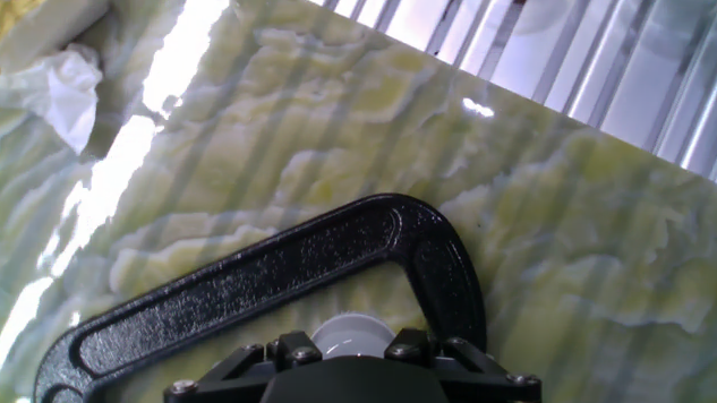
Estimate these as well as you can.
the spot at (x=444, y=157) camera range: 34.5 cm.
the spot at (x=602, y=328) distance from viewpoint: 32.8 cm.
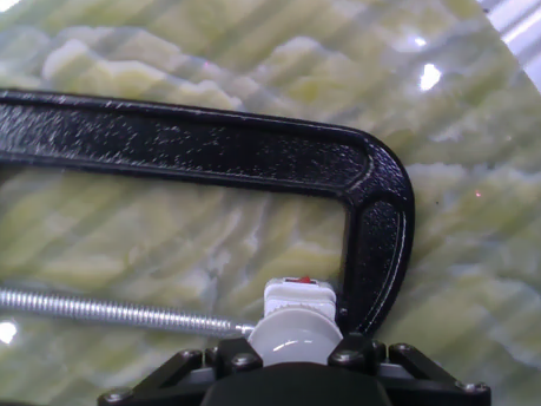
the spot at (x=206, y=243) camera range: 33.0 cm.
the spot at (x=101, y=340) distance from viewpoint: 33.3 cm.
